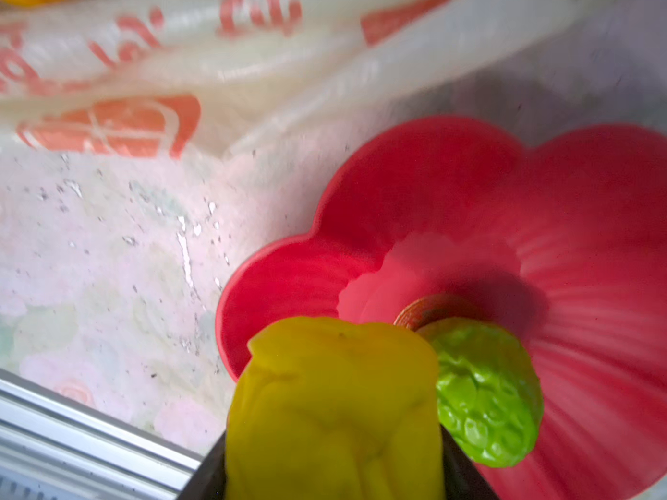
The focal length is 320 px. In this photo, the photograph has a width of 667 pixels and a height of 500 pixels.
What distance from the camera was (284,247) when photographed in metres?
0.14

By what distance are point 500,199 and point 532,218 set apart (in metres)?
0.02

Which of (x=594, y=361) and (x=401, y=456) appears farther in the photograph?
(x=594, y=361)

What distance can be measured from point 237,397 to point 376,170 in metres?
0.10

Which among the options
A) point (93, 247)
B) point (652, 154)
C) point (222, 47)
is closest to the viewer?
point (222, 47)

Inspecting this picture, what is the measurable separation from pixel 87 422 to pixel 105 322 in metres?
0.09

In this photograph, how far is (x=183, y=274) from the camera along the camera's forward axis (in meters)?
0.20

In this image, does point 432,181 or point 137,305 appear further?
point 137,305

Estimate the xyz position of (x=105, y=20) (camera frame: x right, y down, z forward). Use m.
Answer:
(-0.065, -0.062, 0.093)

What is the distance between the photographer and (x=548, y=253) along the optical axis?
181 millimetres

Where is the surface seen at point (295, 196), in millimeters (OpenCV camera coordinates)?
(-21, -27, 180)

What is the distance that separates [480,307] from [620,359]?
0.08m

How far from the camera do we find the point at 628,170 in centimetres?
13.1

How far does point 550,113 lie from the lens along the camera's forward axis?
0.17 meters

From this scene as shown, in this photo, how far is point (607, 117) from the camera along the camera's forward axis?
16.6 cm

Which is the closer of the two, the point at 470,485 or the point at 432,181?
the point at 470,485

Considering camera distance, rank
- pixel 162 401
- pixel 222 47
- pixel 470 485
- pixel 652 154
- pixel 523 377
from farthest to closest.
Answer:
pixel 162 401
pixel 523 377
pixel 652 154
pixel 222 47
pixel 470 485

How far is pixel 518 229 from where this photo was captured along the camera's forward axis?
0.583ft

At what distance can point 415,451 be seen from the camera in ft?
0.24

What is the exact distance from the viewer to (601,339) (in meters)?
0.19

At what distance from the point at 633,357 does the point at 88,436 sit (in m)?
0.38

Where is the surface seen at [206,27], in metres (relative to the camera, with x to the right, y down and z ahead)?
(-0.035, -0.058, 0.090)

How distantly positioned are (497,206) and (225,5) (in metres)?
0.14
